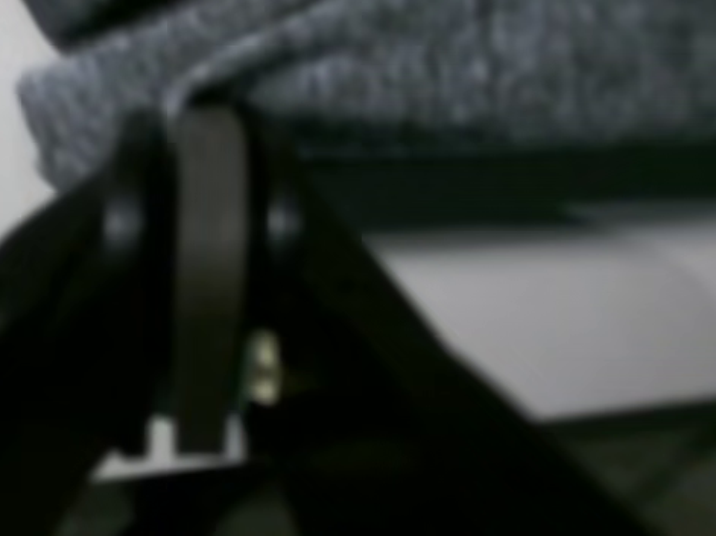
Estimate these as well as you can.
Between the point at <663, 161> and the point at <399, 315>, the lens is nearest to the point at <399, 315>.
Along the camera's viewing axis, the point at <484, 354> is 17 cm out.
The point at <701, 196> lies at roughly 16 cm from the camera.
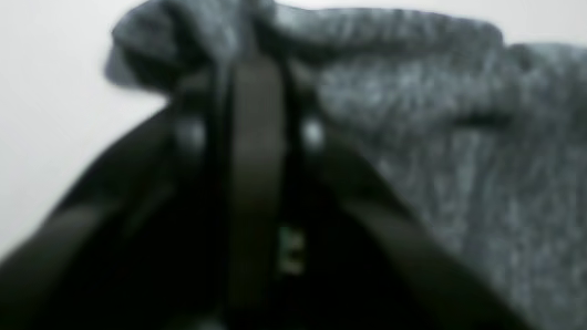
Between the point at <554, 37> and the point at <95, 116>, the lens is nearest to the point at <95, 116>.
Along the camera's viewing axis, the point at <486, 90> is 14 cm out.
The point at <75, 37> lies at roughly 13 cm from the camera.
